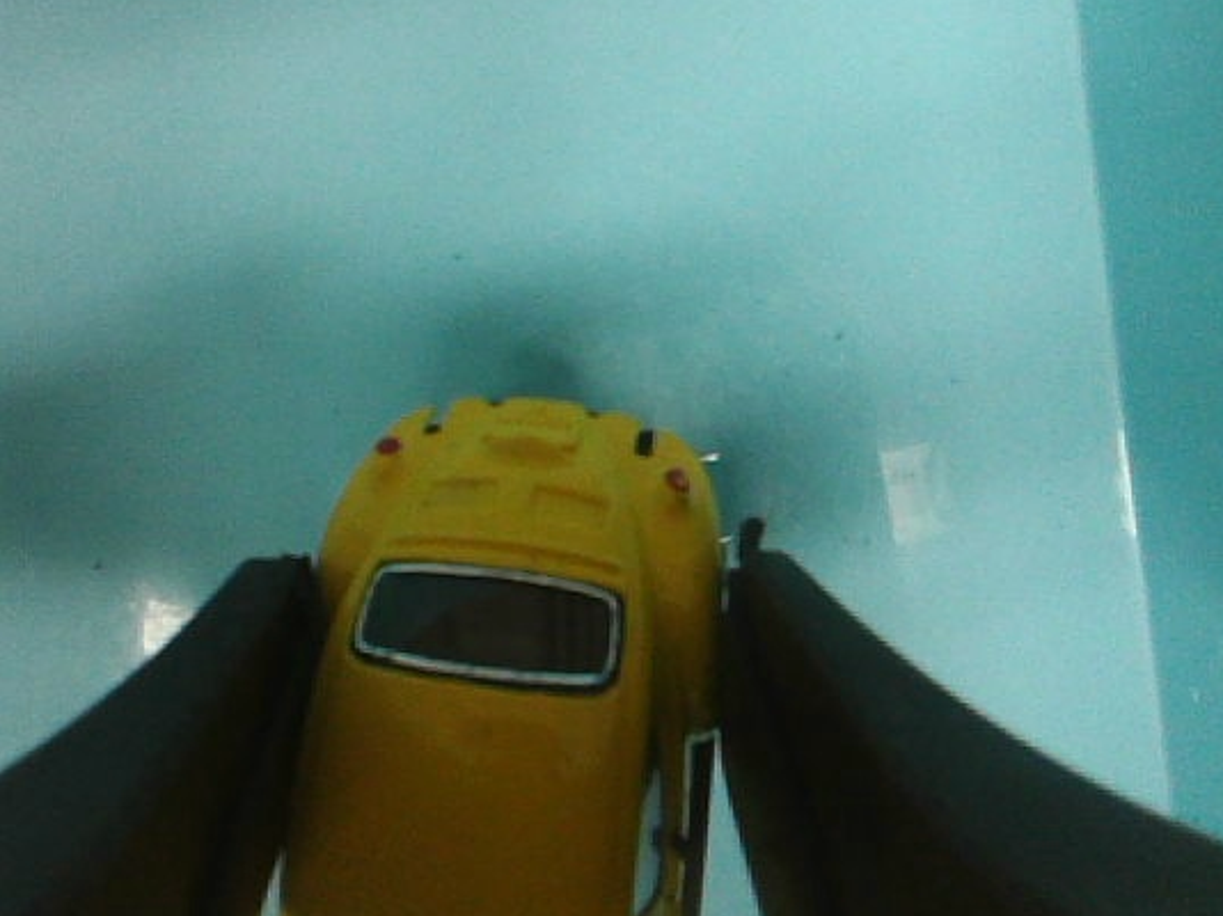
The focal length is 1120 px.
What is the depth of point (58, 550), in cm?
15.9
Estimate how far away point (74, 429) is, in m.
0.157
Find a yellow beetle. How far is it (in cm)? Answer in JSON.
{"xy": [502, 798], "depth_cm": 9.7}
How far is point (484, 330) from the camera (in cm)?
16.2
